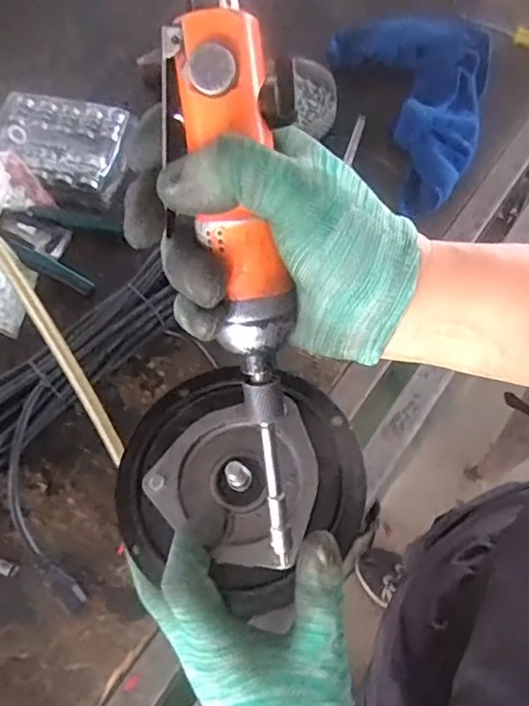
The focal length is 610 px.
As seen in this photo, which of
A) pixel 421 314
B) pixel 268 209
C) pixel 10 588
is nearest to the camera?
pixel 268 209

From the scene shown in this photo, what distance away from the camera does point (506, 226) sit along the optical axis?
1.755 m

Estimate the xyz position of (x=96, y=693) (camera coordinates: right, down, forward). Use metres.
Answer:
(-0.146, 0.300, 0.544)

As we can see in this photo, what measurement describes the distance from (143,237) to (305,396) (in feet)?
0.496

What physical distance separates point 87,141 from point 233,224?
625 millimetres

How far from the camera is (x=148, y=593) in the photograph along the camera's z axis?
35.0 centimetres

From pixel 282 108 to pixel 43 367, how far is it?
17.77 inches

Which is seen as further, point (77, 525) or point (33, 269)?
point (33, 269)

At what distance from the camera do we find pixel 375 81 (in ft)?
2.847

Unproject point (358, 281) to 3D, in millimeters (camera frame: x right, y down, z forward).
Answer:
(41, -30, 260)

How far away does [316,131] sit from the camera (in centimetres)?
85.3

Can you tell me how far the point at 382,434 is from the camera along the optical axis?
63.2 cm

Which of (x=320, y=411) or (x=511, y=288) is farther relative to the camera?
(x=320, y=411)

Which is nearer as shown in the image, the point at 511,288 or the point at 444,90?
the point at 511,288

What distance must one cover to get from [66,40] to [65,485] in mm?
655

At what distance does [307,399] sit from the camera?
14.69 inches

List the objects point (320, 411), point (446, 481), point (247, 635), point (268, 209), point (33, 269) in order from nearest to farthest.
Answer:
1. point (268, 209)
2. point (247, 635)
3. point (320, 411)
4. point (33, 269)
5. point (446, 481)

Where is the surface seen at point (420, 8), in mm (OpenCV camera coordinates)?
(261, -570, 1016)

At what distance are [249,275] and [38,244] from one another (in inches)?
21.85

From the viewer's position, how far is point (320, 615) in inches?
12.25

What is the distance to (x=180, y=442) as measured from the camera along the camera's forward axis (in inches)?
14.24

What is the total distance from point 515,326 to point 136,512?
234 mm

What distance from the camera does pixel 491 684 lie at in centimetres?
28.5
